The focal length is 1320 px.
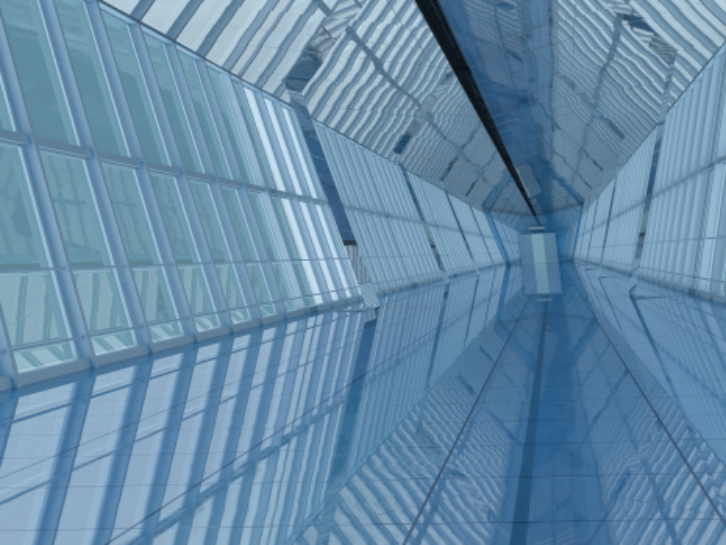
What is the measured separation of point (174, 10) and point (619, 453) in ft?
41.8

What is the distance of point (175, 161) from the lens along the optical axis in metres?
19.8

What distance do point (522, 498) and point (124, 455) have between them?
248cm

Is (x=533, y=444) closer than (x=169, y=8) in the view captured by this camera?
Yes

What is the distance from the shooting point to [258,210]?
39411mm

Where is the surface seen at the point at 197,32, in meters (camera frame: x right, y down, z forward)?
(-2.49, -3.49, 20.08)

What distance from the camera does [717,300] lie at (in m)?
22.0

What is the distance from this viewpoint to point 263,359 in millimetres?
13732

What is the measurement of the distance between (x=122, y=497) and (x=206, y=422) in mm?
2603

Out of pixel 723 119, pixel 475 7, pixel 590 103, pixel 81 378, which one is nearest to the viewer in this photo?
pixel 81 378

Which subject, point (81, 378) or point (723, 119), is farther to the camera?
point (723, 119)

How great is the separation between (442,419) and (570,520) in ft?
10.2

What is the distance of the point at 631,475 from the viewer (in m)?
5.88

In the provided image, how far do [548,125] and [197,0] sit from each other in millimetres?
18234

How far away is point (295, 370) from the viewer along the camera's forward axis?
12.1 metres

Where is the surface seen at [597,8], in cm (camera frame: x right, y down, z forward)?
(320, -344, 1801)

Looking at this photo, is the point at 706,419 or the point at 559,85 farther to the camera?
the point at 559,85

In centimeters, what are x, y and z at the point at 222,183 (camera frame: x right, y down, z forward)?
(-228, -139, 2228)

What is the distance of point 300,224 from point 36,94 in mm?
10326

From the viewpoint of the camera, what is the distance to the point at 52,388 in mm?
11564

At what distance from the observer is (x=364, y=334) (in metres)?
17.4

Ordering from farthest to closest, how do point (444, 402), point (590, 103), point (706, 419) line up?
point (590, 103) → point (444, 402) → point (706, 419)

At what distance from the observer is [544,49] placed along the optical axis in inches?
808
